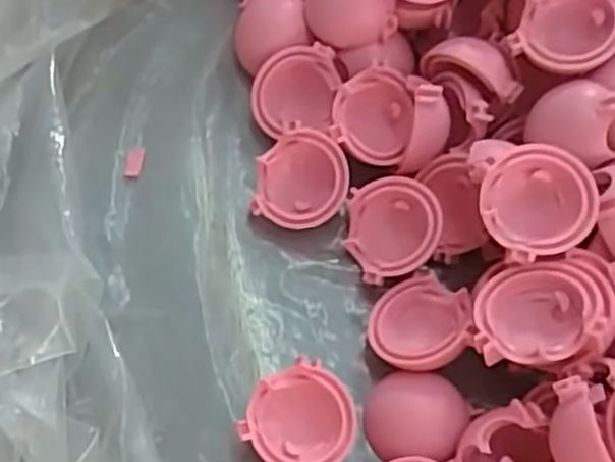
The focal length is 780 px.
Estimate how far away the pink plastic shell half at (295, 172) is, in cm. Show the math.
Edges: (300, 127), (300, 230)
Actual size ≈ 3.2 cm
Size in the image = 230 - 127 = 103 px
Distance = focal length * actual size / size in the image = 780 * 3.2 / 103 = 24.2 cm
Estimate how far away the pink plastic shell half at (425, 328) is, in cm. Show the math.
Edges: (367, 321), (472, 321)
Actual size ≈ 3.0 cm
Size in the image = 472 - 367 = 105 px
Distance = focal length * actual size / size in the image = 780 * 3.0 / 105 = 22.3 cm
